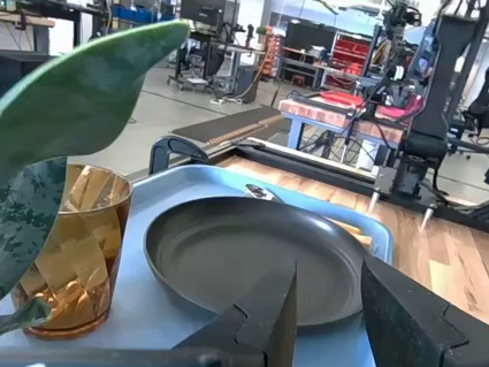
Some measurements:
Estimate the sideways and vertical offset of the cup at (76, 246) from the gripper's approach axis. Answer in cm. 15.9 cm left, 5.2 cm down
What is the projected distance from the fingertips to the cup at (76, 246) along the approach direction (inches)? 5.0 in
